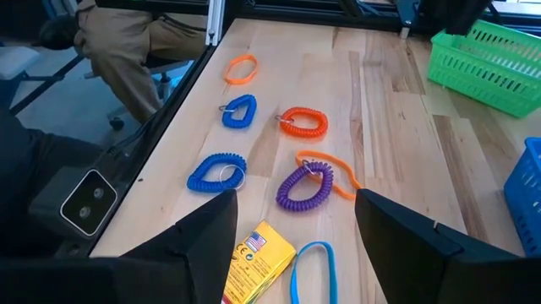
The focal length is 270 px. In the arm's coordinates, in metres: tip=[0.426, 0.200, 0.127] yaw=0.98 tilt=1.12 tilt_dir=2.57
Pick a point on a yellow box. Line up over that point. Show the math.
Yellow box: at (258, 257)
Going straight down, the gripper lands at: (297, 296)
Gap right in the image ≈ -0.030 m
Gap up in the image ≈ 0.025 m
Image right, in the arm's axes = (cos(yaw), sin(yaw)) = (cos(0.98), sin(0.98)) = (0.557, 0.830)
Image up, in the arm's axes = (-sin(yaw), cos(yaw)) = (-0.830, 0.557)
Move = gap right × image right + gap up × image up = -0.030 × (0.557, 0.830) + 0.025 × (-0.830, 0.557) = (-0.037, -0.011) m
Goal = tip + move = (0.426, 0.200) + (-0.037, -0.011) = (0.389, 0.189) m
Length of the move = √((-0.037)² + (-0.011)²) = 0.039 m
Lined up already (within 0.02 m)? 0.039 ≥ 0.02, so no
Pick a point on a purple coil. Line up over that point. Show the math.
Purple coil: at (304, 186)
Going straight down, the gripper lands at: (297, 296)
Gap right in the image ≈ 0.011 m
Gap up in the image ≈ 0.100 m
Image right, in the arm's axes = (cos(yaw), sin(yaw)) = (cos(0.98), sin(0.98)) = (0.557, 0.830)
Image up, in the arm's axes = (-sin(yaw), cos(yaw)) = (-0.830, 0.557)
Move = gap right × image right + gap up × image up = 0.011 × (0.557, 0.830) + 0.100 × (-0.830, 0.557) = (-0.077, 0.065) m
Goal = tip + move = (0.426, 0.200) + (-0.077, 0.065) = (0.349, 0.265) m
Length of the move = √((-0.077)² + 0.065²) = 0.101 m
Lined up already (within 0.02 m)? 0.101 ≥ 0.02, so no
